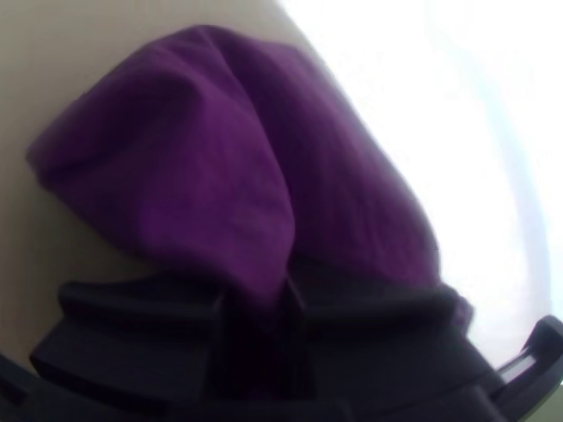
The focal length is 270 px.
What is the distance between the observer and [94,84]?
0.379 feet

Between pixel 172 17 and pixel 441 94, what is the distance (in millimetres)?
450

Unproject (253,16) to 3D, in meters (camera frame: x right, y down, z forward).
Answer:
(-0.026, -0.208, 0.232)

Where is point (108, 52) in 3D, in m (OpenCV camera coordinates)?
(-0.112, -0.100, 0.125)

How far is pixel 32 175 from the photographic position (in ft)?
0.272

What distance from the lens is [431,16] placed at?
0.337m

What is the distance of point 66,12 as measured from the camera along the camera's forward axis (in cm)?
10.5

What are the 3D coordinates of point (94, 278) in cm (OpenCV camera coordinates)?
(-8.1, 3.3, 9.5)

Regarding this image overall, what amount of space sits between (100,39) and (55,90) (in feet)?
0.177

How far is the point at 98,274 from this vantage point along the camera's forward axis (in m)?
0.097

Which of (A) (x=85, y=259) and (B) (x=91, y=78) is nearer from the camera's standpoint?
(A) (x=85, y=259)

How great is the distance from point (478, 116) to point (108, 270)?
0.534 meters

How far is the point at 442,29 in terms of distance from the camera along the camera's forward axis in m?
0.337

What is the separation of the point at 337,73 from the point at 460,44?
0.909 ft

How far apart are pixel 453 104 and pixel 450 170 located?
123 mm

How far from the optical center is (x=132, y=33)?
0.456 ft

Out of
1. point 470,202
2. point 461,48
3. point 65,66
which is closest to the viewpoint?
point 65,66

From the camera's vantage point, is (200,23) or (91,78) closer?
(91,78)

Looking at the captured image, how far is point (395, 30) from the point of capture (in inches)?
15.65

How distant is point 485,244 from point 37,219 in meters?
0.613

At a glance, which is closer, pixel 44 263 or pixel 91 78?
pixel 44 263

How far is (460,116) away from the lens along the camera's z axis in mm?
383

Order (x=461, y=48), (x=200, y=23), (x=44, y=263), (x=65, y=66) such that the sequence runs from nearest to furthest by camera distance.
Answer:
(x=44, y=263) < (x=65, y=66) < (x=200, y=23) < (x=461, y=48)
